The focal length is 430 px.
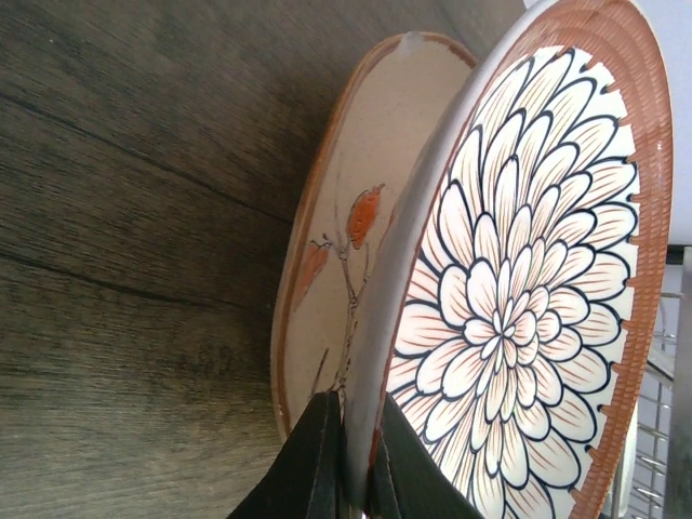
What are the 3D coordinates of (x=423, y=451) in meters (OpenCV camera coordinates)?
(0.011, 0.029, 0.065)

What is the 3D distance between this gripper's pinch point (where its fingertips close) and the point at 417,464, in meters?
0.036

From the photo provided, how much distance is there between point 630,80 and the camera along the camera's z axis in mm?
144

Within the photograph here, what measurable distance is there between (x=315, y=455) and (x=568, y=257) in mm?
155

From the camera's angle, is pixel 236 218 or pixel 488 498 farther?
pixel 488 498

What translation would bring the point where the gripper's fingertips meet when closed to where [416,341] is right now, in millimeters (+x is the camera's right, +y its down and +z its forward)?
(18, -12, 27)

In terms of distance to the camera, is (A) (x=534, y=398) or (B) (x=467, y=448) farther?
(A) (x=534, y=398)

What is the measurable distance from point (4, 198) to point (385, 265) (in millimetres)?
77

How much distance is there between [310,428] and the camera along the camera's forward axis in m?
0.071

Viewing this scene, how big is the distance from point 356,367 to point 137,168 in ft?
0.247

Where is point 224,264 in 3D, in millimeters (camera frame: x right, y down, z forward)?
(-37, 0, 124)

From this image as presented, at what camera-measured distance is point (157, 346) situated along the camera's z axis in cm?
11.0

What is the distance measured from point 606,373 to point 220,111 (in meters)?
0.190

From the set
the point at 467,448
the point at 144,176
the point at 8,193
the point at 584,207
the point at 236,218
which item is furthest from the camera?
the point at 584,207

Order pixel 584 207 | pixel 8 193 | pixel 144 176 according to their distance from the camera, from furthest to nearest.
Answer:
pixel 584 207, pixel 144 176, pixel 8 193

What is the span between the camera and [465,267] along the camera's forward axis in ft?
0.440

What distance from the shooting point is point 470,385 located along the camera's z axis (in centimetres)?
14.8

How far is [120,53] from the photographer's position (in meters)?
0.099

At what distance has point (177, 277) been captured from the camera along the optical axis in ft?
0.371

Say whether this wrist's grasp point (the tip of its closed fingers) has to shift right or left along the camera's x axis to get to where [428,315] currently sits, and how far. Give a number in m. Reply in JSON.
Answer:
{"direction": "right", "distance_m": 0.022}

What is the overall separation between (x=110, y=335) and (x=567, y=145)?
0.159 m

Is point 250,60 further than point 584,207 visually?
No

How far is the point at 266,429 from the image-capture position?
0.459ft

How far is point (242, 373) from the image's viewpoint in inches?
5.16

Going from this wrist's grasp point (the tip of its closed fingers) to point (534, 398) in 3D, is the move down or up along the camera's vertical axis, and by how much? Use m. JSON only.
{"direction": "down", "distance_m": 0.023}

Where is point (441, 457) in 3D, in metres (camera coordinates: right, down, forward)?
(0.031, 0.065, 0.141)

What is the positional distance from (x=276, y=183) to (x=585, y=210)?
12.8 centimetres
